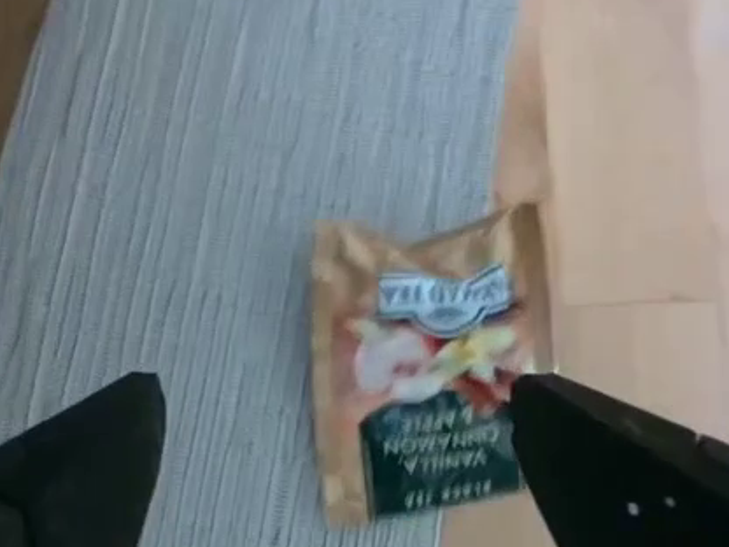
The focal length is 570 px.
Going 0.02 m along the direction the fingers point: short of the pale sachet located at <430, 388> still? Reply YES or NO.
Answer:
YES
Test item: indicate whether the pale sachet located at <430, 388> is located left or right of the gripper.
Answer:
Right
